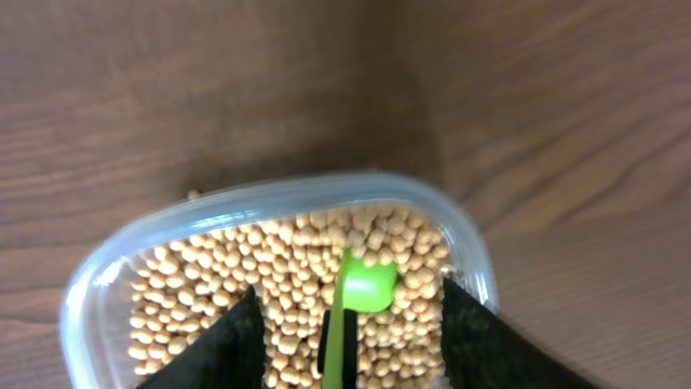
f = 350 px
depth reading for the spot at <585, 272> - 20.4cm
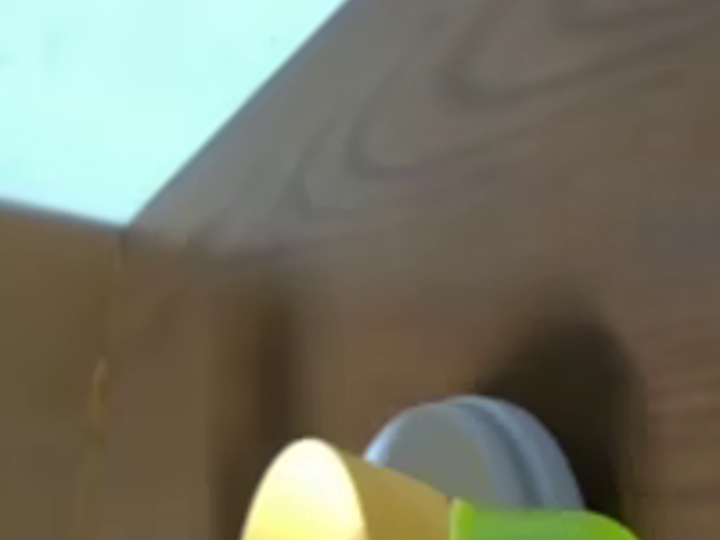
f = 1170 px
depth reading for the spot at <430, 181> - 54.5cm
